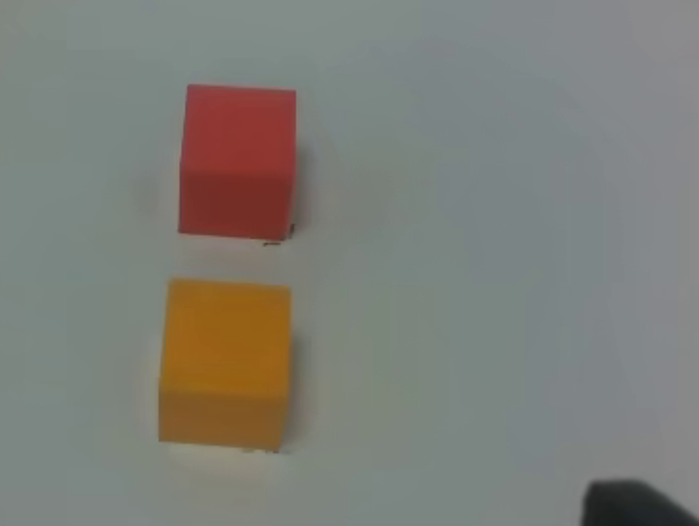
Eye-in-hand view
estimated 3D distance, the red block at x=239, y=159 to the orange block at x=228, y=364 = 3.2 inches
